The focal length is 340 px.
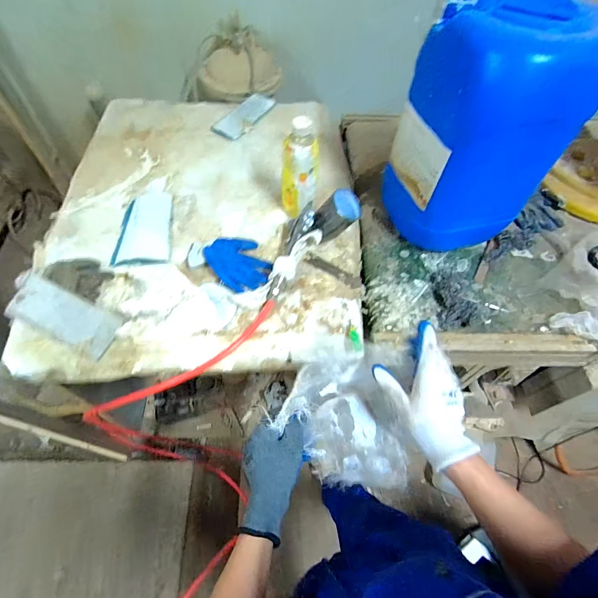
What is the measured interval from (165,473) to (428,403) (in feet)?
3.47

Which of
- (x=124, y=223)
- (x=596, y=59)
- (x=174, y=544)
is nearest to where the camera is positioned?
(x=596, y=59)

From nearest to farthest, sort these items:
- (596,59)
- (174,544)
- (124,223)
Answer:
(596,59), (124,223), (174,544)

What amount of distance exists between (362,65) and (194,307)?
1.50 m

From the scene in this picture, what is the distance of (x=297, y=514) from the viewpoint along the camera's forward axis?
1185mm

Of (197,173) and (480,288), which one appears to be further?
(197,173)

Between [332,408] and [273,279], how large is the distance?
0.36 m

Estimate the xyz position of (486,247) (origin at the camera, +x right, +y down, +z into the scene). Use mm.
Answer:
(469, -123, 883)

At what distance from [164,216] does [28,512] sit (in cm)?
109.6

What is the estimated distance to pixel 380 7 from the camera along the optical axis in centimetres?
146.2

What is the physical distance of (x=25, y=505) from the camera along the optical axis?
105.5 centimetres

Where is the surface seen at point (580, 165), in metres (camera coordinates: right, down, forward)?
(0.791, -0.370, 1.021)

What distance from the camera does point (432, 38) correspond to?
665 mm

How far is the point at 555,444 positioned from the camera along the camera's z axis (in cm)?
134.5

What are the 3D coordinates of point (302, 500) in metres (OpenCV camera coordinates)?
(0.011, 0.769, 1.210)

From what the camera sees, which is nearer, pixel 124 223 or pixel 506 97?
pixel 506 97

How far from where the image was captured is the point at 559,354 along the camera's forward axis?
0.74m

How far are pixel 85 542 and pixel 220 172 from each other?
1.25 metres

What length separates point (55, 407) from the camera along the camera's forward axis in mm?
1491

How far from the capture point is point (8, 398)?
1421mm

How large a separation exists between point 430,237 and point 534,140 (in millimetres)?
251

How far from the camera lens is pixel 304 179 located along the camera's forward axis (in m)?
0.82

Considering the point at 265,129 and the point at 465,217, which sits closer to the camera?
the point at 465,217
